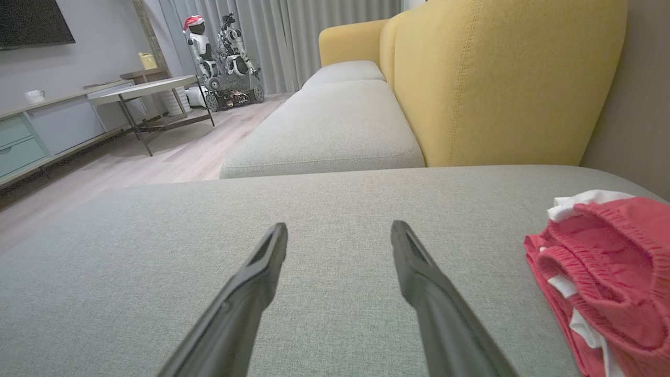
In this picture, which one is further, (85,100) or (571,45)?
(85,100)

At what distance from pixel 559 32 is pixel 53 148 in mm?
2726

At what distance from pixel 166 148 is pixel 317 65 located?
228.4 centimetres

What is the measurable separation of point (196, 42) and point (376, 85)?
9.721ft

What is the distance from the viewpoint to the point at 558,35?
0.408 m

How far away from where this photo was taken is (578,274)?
177 mm

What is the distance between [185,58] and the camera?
3.454 meters

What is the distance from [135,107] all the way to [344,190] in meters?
3.020

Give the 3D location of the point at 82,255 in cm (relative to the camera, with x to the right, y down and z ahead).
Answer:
(-36.1, 6.6, 35.4)

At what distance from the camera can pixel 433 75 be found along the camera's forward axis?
1.934ft

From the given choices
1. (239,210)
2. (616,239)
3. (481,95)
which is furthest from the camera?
(481,95)

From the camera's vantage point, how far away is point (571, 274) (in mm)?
178

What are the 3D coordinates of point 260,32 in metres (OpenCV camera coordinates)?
(-0.958, -2.272, 3.257)

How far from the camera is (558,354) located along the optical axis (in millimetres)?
186

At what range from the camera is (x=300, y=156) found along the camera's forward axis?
0.659 metres

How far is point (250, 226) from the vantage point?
0.352 meters

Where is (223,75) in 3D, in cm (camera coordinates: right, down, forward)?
(-135.9, -163.1, 309.9)

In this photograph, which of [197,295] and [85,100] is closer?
[197,295]

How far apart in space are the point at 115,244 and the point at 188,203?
11.8 centimetres

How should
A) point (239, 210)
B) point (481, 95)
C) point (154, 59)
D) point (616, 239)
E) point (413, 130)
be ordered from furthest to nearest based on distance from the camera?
point (154, 59), point (413, 130), point (481, 95), point (239, 210), point (616, 239)

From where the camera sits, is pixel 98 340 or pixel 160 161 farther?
pixel 160 161

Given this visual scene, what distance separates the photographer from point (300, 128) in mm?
774

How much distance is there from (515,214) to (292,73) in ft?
12.392
